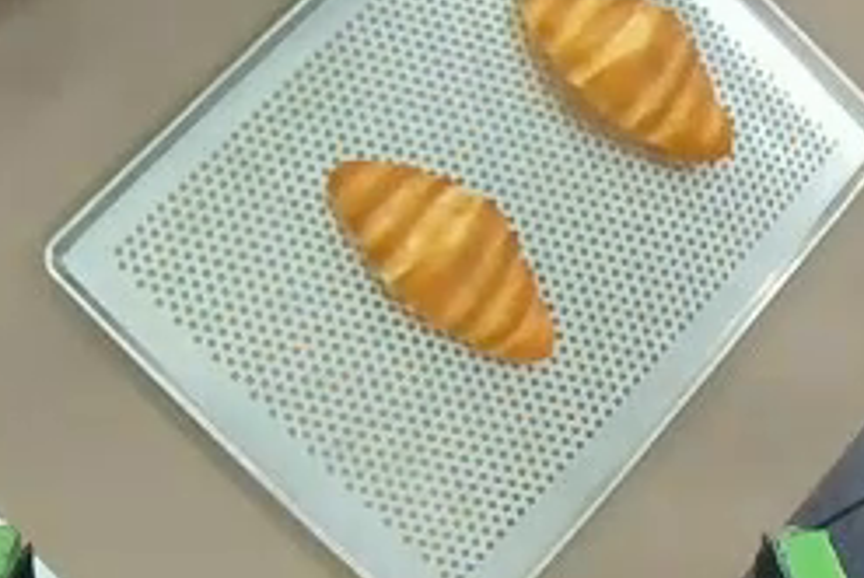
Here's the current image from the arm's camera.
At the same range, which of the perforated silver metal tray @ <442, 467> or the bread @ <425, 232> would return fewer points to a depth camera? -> the bread
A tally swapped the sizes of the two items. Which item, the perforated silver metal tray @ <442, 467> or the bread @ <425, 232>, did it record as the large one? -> the bread
